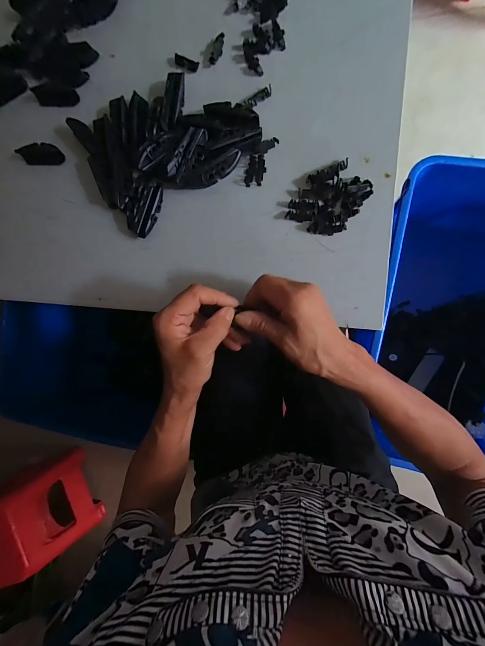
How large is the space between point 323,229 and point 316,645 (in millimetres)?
349

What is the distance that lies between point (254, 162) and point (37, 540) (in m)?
1.181

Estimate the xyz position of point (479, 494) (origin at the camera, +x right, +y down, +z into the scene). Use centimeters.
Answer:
(22.2, 16.1, 25.8)

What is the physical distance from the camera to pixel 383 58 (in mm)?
312

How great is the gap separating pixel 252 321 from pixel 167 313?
0.080m

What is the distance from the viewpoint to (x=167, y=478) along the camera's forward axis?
0.333 m

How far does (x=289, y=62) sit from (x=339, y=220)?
0.203m

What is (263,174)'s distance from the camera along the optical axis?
0.335 m

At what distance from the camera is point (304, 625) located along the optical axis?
0.593ft

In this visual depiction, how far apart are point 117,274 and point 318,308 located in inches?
10.91

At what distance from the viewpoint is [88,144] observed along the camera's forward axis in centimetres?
36.7

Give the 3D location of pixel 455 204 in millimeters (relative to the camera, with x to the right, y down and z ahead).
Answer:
(551, -308, 711)

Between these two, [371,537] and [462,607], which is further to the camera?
[371,537]

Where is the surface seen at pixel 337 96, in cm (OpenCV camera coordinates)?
(11.2, -26.7, 32.3)

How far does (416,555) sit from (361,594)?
0.176 feet

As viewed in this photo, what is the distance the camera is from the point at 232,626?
173mm

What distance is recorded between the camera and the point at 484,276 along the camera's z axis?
716 millimetres

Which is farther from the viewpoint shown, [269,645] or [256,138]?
[256,138]

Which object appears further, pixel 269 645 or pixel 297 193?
pixel 297 193

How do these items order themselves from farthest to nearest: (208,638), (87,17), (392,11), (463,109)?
(463,109) → (87,17) → (392,11) → (208,638)

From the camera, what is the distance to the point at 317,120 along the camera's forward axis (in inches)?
12.86

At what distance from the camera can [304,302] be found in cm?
23.8

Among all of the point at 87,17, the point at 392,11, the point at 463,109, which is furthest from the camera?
the point at 463,109
